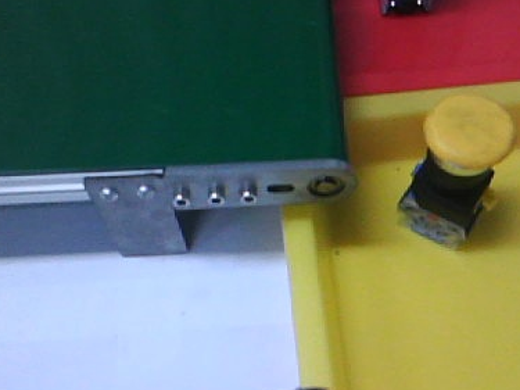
how wide is the small yellow-capped button located at column 469, row 129, more than 10 mm? Write 1 for yes and 0 for no. -> 1
What's the camera depth reading for the small yellow-capped button located at column 469, row 129 (millimeters)? Roughly is fine. -> 280 mm
